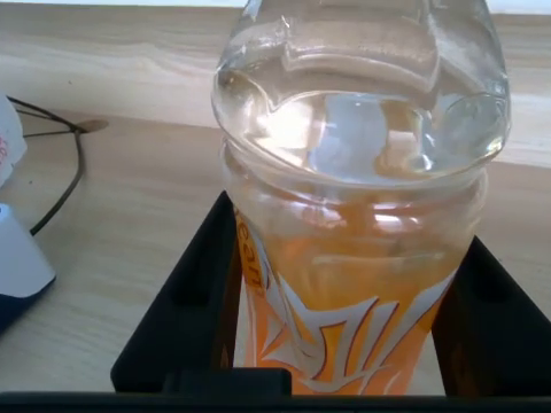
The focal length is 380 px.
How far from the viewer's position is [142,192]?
0.412 metres

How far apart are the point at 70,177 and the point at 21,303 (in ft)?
0.683

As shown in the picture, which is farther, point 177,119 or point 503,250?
point 177,119

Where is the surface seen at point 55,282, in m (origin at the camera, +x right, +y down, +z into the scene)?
(-0.174, 0.061, 0.309)

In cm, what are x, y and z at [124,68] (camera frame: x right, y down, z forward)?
(-21.4, -19.7, 54.8)

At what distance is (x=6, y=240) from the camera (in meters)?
0.257

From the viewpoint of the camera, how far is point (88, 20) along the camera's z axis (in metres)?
0.520

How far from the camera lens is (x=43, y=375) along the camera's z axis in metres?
0.242

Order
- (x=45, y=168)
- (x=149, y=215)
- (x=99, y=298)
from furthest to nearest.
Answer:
(x=45, y=168) > (x=149, y=215) > (x=99, y=298)

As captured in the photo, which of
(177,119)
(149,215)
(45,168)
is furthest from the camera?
(177,119)

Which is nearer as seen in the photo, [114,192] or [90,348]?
[90,348]

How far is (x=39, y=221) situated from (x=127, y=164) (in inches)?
4.89

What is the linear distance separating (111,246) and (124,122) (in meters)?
0.288

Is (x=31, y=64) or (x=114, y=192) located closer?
(x=114, y=192)

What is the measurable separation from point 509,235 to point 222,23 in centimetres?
38.8

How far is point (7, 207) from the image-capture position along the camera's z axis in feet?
0.849

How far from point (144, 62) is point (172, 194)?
240 millimetres

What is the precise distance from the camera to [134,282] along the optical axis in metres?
0.302

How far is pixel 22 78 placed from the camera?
0.623 metres

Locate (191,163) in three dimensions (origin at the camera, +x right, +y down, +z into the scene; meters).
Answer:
(-0.100, -0.051, 0.456)

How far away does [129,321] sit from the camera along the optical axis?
272 millimetres

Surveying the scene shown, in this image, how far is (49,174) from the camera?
0.451 meters

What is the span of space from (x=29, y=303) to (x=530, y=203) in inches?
17.11
